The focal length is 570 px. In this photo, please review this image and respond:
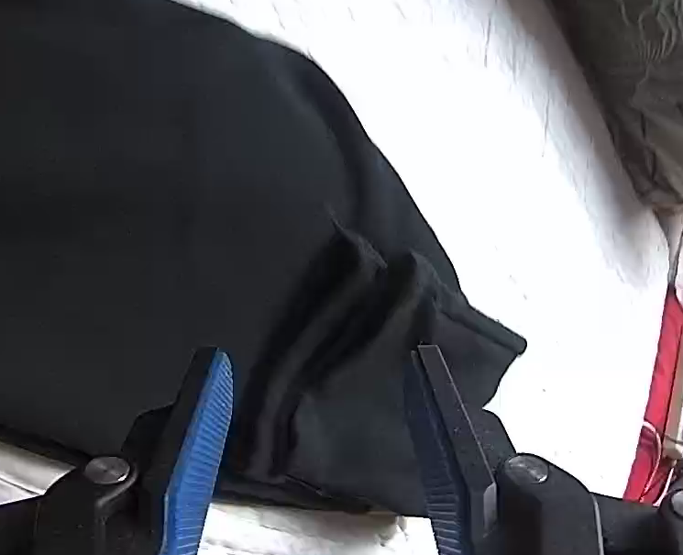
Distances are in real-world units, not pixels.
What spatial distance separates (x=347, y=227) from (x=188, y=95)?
7.6 cm

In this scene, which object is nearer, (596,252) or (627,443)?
(596,252)

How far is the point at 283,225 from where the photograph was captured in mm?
194

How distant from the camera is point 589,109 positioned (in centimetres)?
48.2

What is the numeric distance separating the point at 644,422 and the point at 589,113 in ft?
1.607

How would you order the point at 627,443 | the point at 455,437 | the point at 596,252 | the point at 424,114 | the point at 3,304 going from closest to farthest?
the point at 455,437 < the point at 3,304 < the point at 424,114 < the point at 596,252 < the point at 627,443

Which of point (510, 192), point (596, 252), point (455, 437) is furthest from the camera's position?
point (596, 252)

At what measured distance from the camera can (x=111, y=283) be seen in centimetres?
15.8

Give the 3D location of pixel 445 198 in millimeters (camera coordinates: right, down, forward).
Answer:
(54, -40, 287)

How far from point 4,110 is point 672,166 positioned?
0.625 metres

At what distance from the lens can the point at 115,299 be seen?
0.160 meters

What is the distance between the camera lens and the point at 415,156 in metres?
0.269

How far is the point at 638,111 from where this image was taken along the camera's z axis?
50.6cm

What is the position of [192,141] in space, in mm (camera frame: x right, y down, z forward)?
(-47, -42, 170)

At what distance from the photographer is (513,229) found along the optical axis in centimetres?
34.7

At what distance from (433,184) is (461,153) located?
0.034m

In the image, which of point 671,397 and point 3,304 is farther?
point 671,397

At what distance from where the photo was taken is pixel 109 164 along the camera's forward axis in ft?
0.504

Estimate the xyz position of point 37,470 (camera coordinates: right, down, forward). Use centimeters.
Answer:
(-9.3, 6.3, 15.1)

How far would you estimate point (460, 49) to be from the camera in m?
0.307

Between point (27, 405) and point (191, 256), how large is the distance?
0.070 meters

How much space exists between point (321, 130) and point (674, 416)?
2.709 ft
